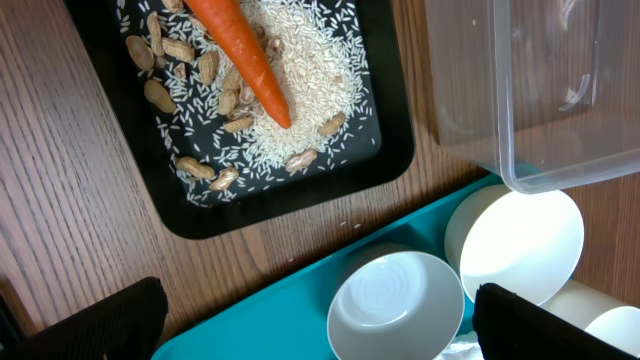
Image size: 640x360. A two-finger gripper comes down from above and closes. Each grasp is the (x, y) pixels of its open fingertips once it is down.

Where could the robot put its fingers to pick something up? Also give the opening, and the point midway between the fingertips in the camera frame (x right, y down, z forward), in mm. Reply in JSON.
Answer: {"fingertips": [[347, 239], [366, 270]], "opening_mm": 36, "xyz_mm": [31, 64, 281]}

